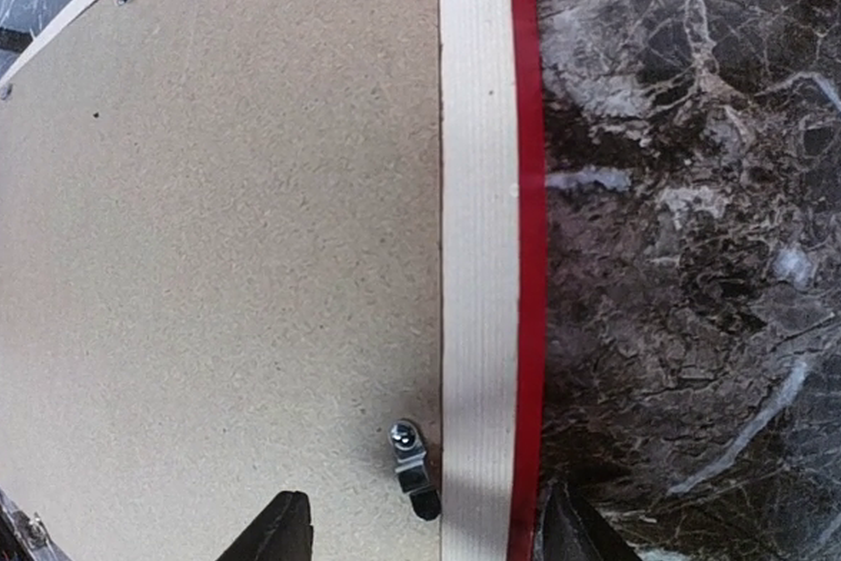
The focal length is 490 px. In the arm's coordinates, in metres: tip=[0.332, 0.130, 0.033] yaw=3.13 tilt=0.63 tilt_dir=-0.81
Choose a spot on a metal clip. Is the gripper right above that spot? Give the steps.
Metal clip: pixel (405, 437)
Going straight down, the gripper lands at: (451, 493)
Error right in the image ~ -0.011 m
Error up in the image ~ 0.013 m
Image right, in the arm's axes = (cos(yaw), sin(yaw)) = (cos(3.13), sin(3.13)) = (-1.000, 0.012)
Image up, in the arm's axes = (-sin(yaw), cos(yaw)) = (-0.012, -1.000)
Move = error right * image right + error up * image up = -0.011 * (-1.000, 0.012) + 0.013 * (-0.012, -1.000) = (0.011, -0.013) m
Goal = tip + move = (0.332, 0.130) + (0.011, -0.013) = (0.343, 0.117) m
Distance to move = sqrt(0.011**2 + (-0.013)**2) = 0.017 m
Lined up (within 0.02 m)? 0.017 < 0.02, so yes
